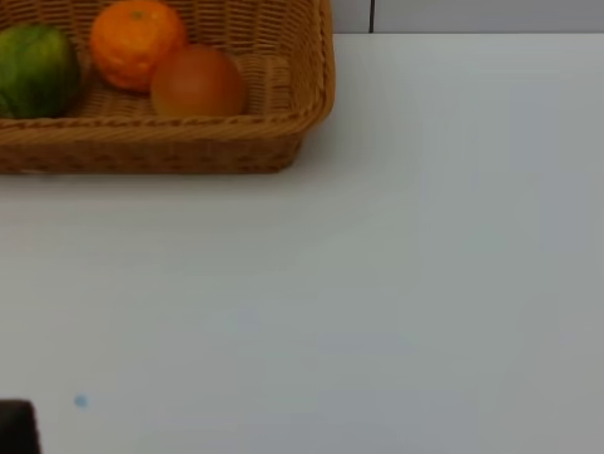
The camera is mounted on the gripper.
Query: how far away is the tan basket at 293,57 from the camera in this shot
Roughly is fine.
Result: around 0.60 meters
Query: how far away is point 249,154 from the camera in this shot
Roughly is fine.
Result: around 0.51 meters
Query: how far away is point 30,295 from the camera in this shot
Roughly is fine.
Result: around 0.47 meters
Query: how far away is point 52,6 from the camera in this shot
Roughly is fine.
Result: around 0.61 meters
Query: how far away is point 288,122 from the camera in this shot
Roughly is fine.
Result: around 0.48 meters
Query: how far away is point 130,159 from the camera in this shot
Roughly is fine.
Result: around 0.52 meters
